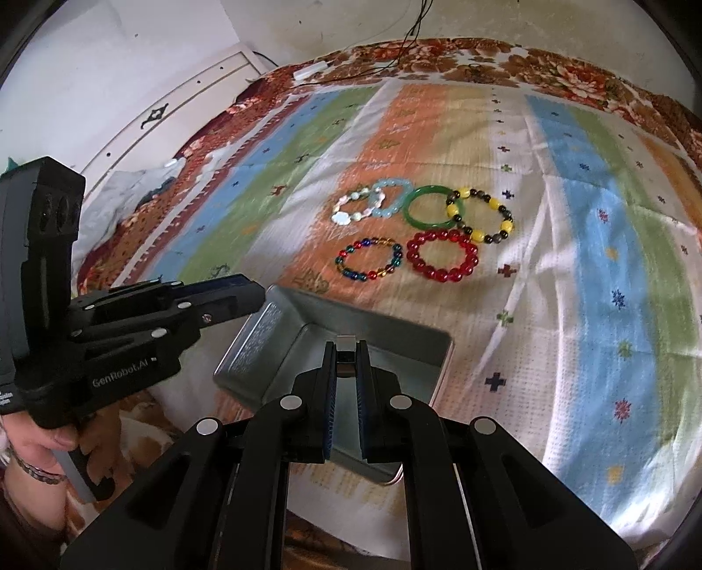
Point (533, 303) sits 198 mm from the camera.
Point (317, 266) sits 289 mm from the camera.
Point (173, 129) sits 725 mm from the camera.
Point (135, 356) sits 69 mm from the camera.
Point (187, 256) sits 371 mm from the camera.
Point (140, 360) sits 69 mm from the camera.
